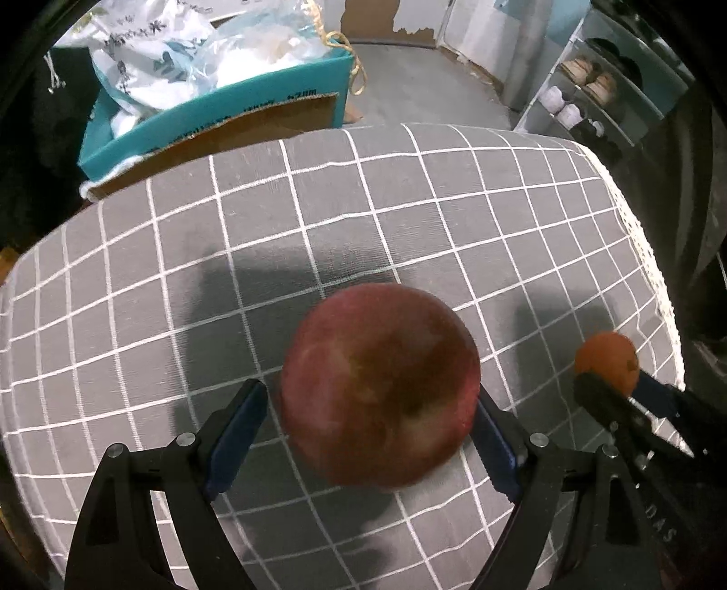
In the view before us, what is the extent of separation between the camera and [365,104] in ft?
2.41

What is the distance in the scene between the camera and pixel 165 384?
110mm

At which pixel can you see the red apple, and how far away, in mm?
[380, 386], 75 mm

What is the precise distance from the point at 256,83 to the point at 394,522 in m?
0.38

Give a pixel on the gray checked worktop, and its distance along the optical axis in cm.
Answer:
[182,272], 12.3 cm

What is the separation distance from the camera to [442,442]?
0.252 feet

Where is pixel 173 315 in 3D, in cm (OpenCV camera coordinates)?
(-9.6, 0.5, 11.9)

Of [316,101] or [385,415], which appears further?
[316,101]

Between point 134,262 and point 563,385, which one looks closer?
point 134,262

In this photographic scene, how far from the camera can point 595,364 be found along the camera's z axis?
0.10 metres

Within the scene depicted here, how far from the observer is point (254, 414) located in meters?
0.09

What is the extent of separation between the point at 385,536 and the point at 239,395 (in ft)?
0.34

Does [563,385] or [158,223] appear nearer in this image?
[158,223]

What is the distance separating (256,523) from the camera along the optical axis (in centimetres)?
9.9

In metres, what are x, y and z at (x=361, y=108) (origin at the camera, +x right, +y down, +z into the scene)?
(-0.001, -0.627, 0.724)

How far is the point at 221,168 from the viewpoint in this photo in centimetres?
12.5

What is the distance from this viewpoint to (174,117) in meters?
0.19

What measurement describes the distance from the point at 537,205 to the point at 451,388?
169 millimetres

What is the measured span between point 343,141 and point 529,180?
140 mm
